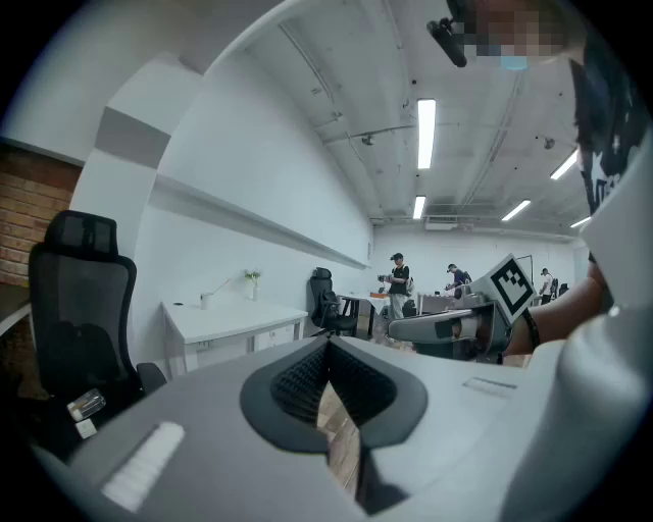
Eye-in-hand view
Input: Nearer to camera: the spot at pixel (373, 291), or the spot at pixel (301, 161)? Answer in a sentence.
Output: The nearer one is the spot at pixel (301, 161).
Input: Camera-to-spot at pixel (424, 150) range? Measure in cm. A rough figure will do. Answer in a sentence.
Output: I'd say 169 centimeters.
Input: The spot at pixel (378, 381) closer than the spot at pixel (227, 302)? Answer yes or no.
Output: Yes.
Input: Kindly provide the distance between the spot at pixel (373, 291) and the spot at pixel (301, 161). Measure in cm. A rough figure will do. Tell me briefly.
Output: ~438 centimeters
Input: Depth of the spot at pixel (375, 265) from the viewer? Measure in cm. A rough figure will do. Tell me briefly.
Output: Looks like 511 centimeters.
Input: please estimate depth for the spot at pixel (443, 304)
Measure in cm. A rough figure will do. Tell me briefly.
Output: 367 centimeters.
